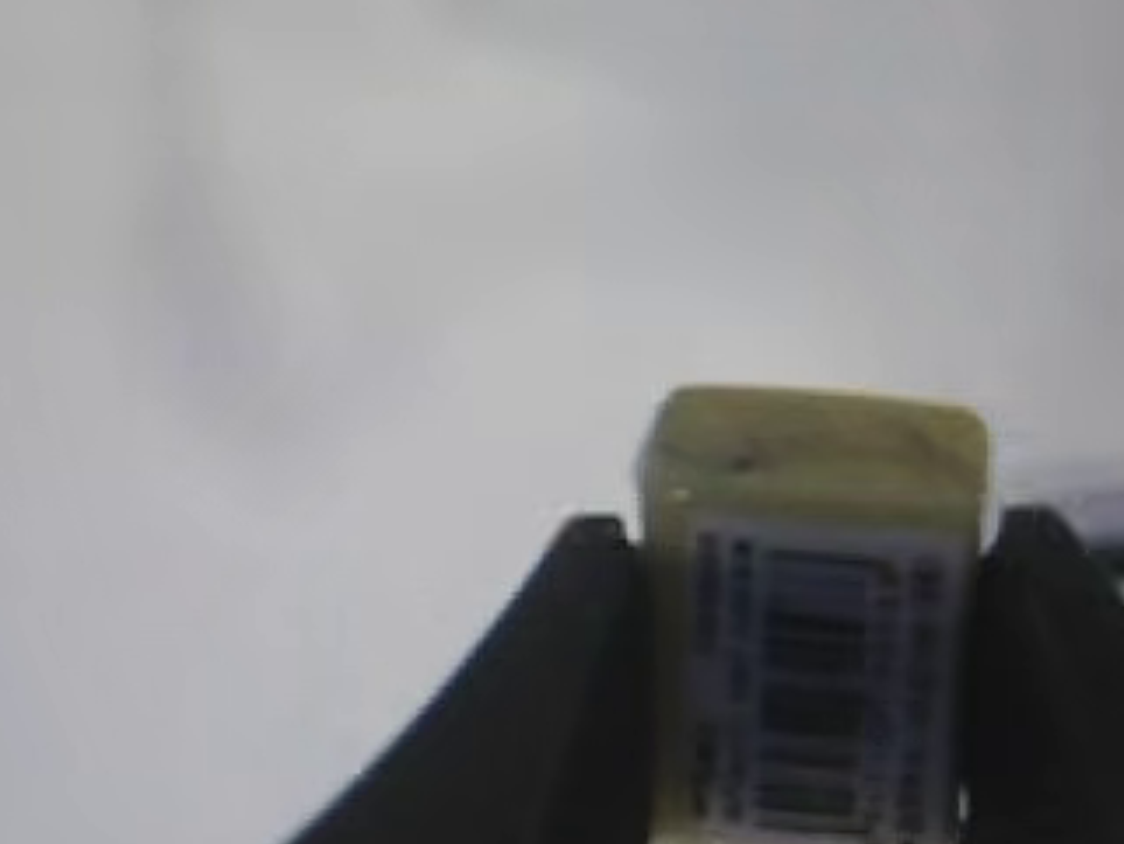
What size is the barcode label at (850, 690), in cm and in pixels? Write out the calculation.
Actual size ≈ 1.7 cm
Edges: (689, 682), (955, 696)
Size in pixels = √((955 − 689)² + (696 − 682)²) = 266 px
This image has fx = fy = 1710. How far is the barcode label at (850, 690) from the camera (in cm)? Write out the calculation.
Distance from the camera = focal length × actual size ÷ size in pixels = 1710 × 1.7 ÷ 266 = 10.9 cm
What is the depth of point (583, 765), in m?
0.09
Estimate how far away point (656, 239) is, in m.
0.20
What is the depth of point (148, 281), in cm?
21.5
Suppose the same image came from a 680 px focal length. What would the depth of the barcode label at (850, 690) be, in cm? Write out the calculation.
Distance from the camera = focal length × actual size ÷ size in pixels = 680 × 1.7 ÷ 266 = 4.3 cm
